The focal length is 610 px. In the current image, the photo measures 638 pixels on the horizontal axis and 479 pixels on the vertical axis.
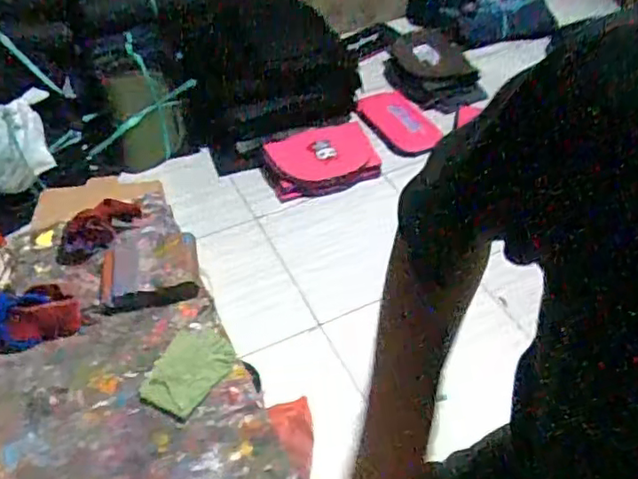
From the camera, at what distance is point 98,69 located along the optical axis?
64.51 inches

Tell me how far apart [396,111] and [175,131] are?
2.301 feet

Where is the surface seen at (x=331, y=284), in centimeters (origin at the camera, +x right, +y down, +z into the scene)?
(3.2, 11.6, 156.6)

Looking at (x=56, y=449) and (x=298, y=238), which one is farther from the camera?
(x=298, y=238)

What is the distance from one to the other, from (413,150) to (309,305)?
0.633 meters

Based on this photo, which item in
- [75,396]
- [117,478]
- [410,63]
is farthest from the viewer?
[410,63]

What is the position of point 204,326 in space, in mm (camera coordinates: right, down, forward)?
(-113, 86, 595)

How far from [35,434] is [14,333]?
0.107 m

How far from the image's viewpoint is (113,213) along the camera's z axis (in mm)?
672

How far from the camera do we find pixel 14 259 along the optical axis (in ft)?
2.169

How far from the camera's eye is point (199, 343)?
580 millimetres

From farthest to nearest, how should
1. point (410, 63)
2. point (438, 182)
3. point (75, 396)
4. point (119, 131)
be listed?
point (410, 63) > point (119, 131) > point (75, 396) > point (438, 182)

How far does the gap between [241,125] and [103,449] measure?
1609 millimetres

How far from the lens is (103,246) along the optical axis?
661 mm

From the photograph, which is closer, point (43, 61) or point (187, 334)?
point (187, 334)

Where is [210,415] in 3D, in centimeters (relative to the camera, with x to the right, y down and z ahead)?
(-9.5, 15.4, 52.8)

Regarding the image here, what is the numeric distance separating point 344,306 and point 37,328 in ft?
3.375

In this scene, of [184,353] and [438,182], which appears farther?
[184,353]

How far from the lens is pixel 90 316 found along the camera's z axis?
1.982 ft

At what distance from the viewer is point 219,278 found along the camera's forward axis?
1.510 m

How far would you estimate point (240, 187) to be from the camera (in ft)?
5.694

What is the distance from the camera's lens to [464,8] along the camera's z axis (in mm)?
2190

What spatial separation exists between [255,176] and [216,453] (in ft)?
4.235
